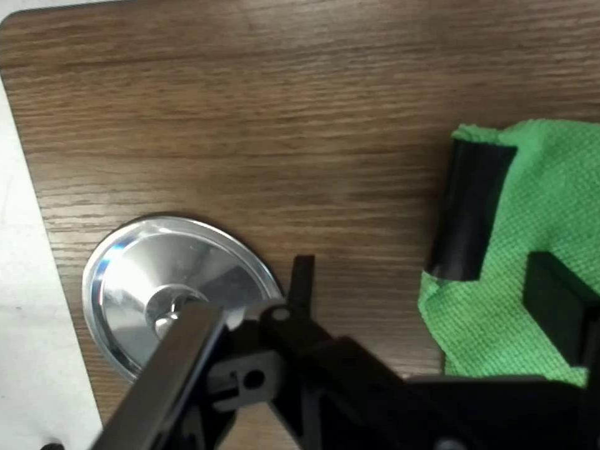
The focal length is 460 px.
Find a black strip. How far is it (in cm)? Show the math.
Pixel: (470, 210)
Endpoints: (455, 280), (486, 142)
Span in pixels = sqrt((486 - 455)**2 + (280 - 142)**2) = 141 px
Real span ~ 5.4 cm
Distance from the camera = focal length * real span / span in pixels = 460 * 5.4 / 141 = 17.6 cm
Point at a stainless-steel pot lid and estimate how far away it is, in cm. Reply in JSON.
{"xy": [169, 269], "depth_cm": 21.5}
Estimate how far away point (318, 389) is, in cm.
9.3
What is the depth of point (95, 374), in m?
0.248
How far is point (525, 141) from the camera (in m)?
0.168
